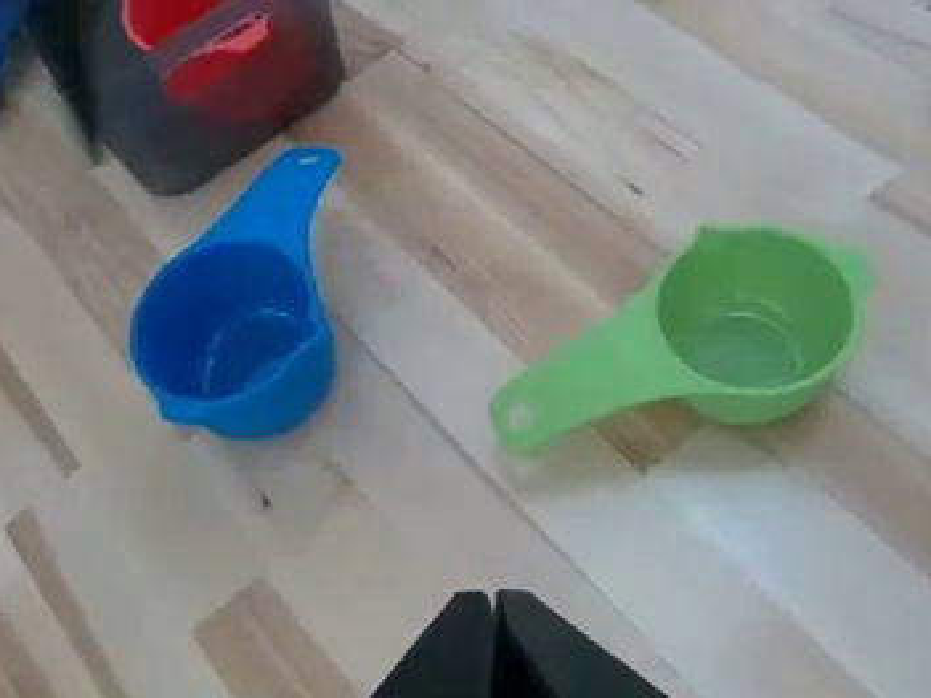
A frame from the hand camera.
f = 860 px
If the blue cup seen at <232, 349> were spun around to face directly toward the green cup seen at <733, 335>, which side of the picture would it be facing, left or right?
Right
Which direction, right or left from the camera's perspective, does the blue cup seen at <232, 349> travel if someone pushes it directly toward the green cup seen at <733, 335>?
Right
